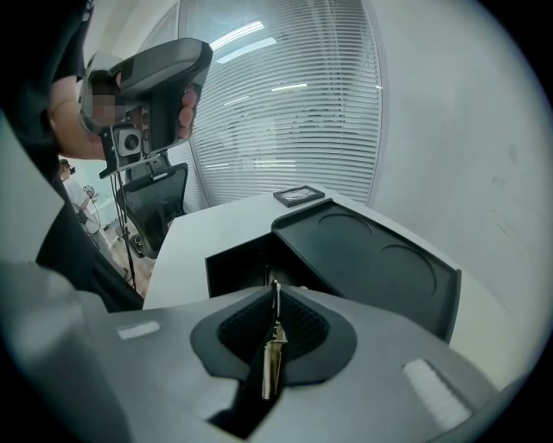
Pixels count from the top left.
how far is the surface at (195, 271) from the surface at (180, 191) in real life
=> 35.4 inches
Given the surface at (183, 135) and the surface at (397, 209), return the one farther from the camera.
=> the surface at (397, 209)
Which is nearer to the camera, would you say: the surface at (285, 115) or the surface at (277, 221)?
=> the surface at (277, 221)
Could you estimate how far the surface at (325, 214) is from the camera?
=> 9.3 inches
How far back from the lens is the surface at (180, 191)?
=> 33.4 inches
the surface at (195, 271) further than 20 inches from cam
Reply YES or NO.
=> NO
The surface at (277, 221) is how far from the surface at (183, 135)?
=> 7.1 inches
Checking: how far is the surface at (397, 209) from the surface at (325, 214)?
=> 23.6 inches
